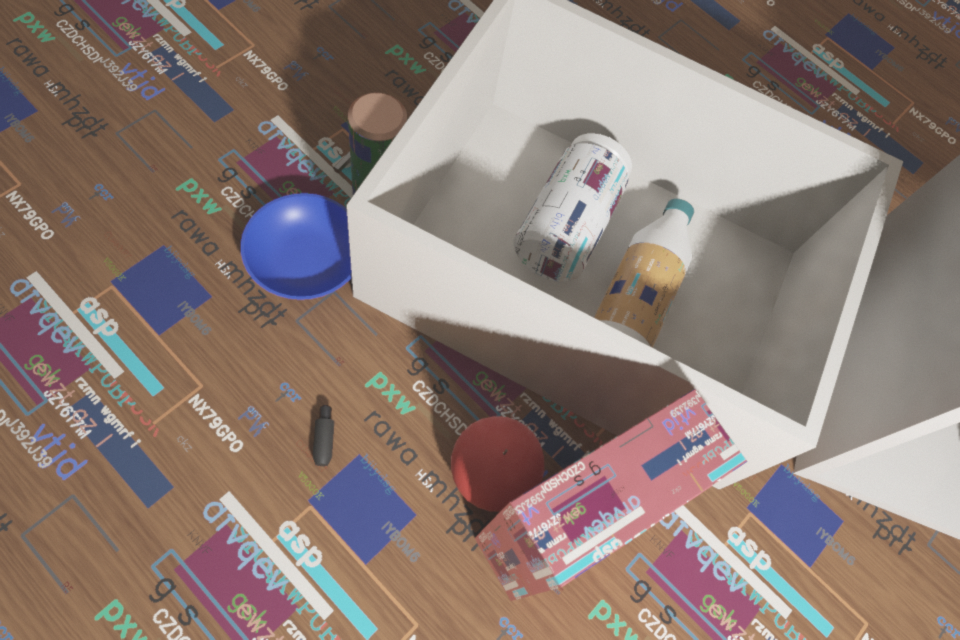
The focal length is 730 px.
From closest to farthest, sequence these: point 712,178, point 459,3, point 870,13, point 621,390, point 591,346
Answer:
point 591,346
point 621,390
point 712,178
point 459,3
point 870,13

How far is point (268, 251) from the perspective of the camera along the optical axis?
0.73m

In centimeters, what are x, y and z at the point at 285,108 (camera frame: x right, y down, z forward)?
(-21.5, -23.3, 80.9)

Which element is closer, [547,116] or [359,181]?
[359,181]

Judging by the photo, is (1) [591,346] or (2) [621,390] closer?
(1) [591,346]

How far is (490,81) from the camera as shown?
77.8 cm

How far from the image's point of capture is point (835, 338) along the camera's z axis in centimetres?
58.4

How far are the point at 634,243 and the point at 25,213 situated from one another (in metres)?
0.60

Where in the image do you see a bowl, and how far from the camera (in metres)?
(298, 246), 0.740 metres

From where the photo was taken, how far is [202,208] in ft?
2.45

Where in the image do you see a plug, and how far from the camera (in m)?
(323, 437), 0.654 m

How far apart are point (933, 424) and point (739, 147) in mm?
319

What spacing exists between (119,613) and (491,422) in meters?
0.34

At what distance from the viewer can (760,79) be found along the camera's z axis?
916 mm

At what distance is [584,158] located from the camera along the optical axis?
0.74m

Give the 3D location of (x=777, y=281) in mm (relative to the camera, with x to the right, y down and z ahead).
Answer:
(323, -42, 797)

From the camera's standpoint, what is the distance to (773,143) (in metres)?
0.70

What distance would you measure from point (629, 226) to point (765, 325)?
0.581ft

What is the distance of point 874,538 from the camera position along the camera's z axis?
0.70 metres
